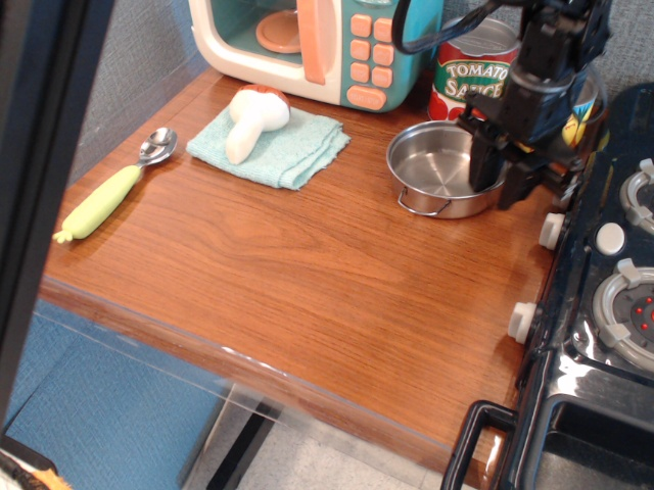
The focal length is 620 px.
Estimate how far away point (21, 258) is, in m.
0.146
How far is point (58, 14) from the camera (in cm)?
12.6
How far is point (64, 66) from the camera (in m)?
0.132
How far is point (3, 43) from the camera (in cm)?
12.3
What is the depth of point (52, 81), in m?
0.131
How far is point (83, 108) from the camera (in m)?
0.140
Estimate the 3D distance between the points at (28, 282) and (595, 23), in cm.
33.2
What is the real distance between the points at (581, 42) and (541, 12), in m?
0.046
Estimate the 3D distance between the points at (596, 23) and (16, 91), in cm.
33.0
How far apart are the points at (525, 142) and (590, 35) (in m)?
0.084
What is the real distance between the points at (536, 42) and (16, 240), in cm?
33.2
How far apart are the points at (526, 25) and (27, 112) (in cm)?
33.8
